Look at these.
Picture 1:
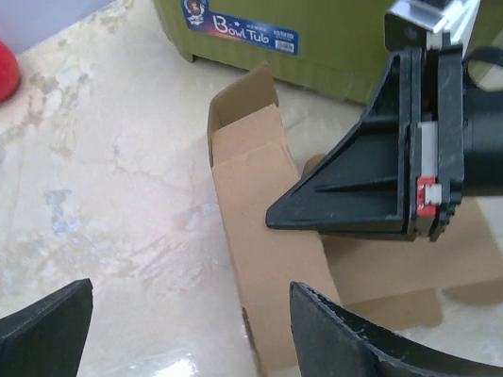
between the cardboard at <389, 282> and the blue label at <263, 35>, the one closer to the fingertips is the cardboard.
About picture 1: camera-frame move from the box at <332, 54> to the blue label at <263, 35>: 0.06 meters left, 0.03 meters up and 0.02 meters forward
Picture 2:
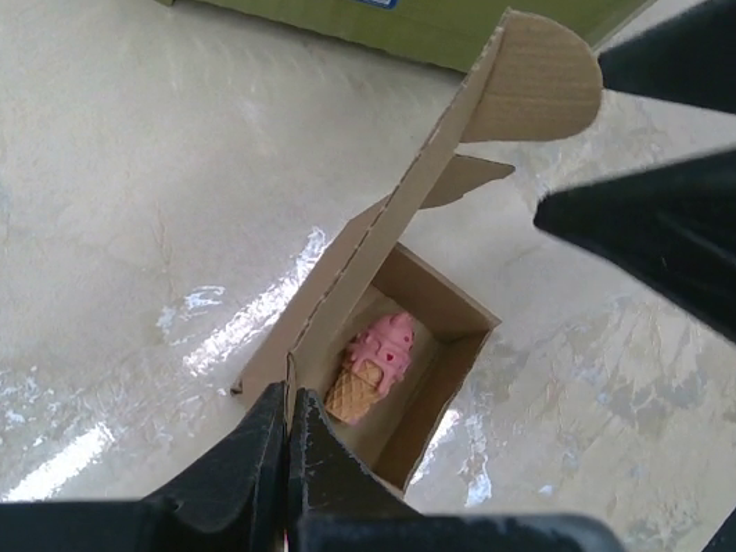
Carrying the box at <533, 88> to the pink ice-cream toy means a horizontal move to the left in the frame.
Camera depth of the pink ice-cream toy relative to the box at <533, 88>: farther.
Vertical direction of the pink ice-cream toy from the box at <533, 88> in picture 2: down
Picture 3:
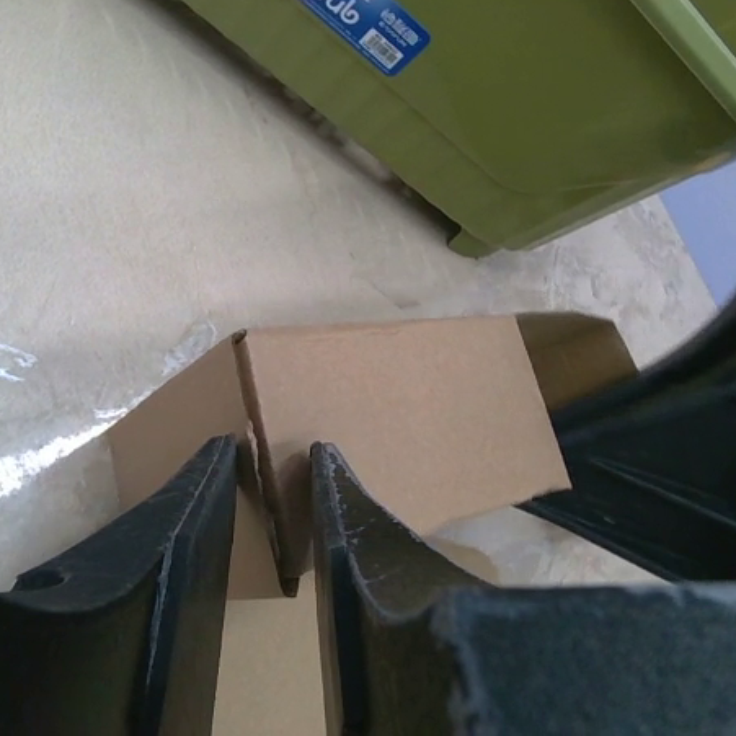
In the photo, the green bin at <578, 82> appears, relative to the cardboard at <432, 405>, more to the right.
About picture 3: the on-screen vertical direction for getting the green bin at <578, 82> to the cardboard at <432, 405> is down
